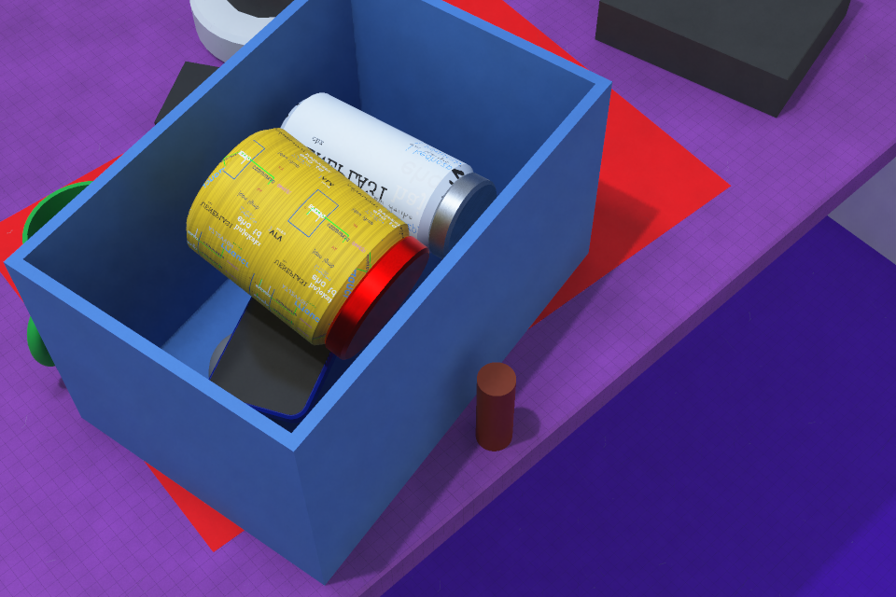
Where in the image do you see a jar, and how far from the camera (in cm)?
(395, 170), 76.0 cm

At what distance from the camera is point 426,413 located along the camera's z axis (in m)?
0.755

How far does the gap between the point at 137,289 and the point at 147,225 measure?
0.048 m

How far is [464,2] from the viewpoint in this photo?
103.6 centimetres

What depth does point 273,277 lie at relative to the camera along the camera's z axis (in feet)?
2.284

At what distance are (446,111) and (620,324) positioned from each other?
186mm

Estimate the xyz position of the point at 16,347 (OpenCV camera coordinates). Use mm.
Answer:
(-290, 33, 848)

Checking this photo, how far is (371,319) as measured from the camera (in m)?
0.709

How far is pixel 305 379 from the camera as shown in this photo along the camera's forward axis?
746 millimetres

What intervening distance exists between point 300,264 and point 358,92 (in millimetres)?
253

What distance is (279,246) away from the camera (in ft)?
2.263

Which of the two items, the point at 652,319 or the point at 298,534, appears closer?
the point at 298,534

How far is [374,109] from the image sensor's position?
0.910m

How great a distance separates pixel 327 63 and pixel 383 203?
0.138m

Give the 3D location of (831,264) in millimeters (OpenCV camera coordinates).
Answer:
(605, -54, 1995)

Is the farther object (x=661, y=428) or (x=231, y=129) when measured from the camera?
(x=661, y=428)

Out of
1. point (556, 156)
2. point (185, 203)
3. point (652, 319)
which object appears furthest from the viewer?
point (652, 319)

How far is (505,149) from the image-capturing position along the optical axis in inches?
33.42
